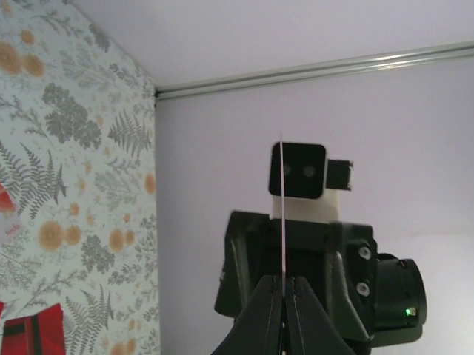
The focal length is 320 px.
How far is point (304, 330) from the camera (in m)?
0.06
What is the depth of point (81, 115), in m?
0.53
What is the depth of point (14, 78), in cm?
41.1
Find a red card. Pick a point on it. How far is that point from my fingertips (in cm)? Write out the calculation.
Where the fingertips would meet: pixel (284, 292), depth ≈ 9.5 cm
Red card: pixel (33, 333), depth ≈ 39.9 cm
Forward = object depth − fingertip depth = 39.9 − 9.5 = 30.4 cm
Right of the fingertips ≈ -31.0 cm
Down from the fingertips ≈ 16.3 cm
Total distance = √(forward² + right² + down²) = √(30.4² + (-31.0)² + 16.3²) = 46.4 cm
